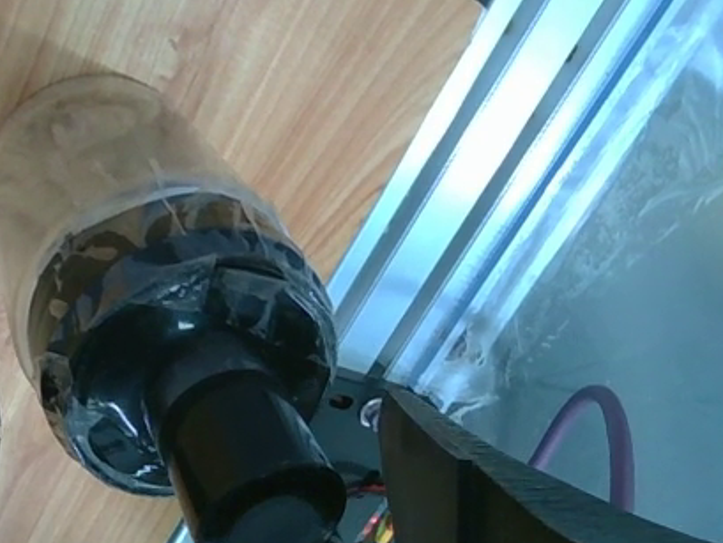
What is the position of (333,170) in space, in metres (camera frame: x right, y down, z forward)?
(-0.010, -0.033, 0.258)

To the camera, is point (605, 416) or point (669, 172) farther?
point (605, 416)

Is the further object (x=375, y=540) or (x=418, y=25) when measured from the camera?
(x=375, y=540)

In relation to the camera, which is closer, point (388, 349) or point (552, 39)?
point (552, 39)

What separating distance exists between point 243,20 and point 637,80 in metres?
0.154

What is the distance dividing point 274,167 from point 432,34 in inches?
2.54

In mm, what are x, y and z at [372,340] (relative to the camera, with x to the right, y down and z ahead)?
(3, 27, 304)

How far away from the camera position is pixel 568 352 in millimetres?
357

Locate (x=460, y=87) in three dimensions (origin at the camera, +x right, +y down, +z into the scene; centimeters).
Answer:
(3.2, -6.2, 26.9)

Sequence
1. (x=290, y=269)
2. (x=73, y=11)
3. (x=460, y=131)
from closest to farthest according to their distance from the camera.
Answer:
(x=290, y=269) → (x=73, y=11) → (x=460, y=131)

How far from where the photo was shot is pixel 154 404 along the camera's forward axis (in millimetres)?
125

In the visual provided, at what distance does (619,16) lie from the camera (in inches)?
11.29

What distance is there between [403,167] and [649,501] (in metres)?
0.283

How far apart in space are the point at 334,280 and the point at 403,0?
0.097 meters

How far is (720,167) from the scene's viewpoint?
34.4cm

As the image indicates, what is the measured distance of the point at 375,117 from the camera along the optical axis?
0.840ft

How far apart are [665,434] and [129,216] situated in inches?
14.32

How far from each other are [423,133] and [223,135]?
2.87 inches

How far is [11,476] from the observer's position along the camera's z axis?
25.2 cm

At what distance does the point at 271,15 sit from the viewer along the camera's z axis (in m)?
0.224

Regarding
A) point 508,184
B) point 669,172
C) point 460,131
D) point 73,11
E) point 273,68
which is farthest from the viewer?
point 669,172

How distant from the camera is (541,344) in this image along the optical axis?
1.135 feet

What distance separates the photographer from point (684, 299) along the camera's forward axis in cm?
37.6
